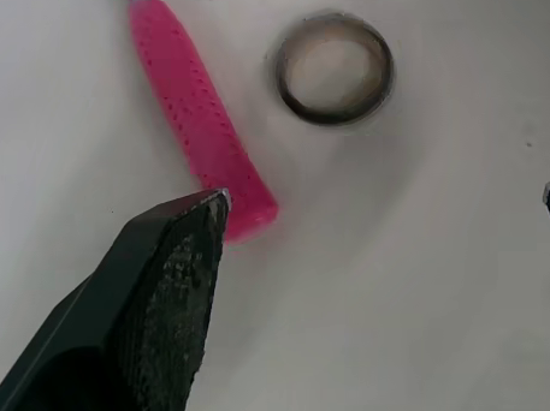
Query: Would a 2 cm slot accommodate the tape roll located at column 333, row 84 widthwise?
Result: no
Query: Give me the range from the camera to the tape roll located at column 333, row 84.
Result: 17.0 cm
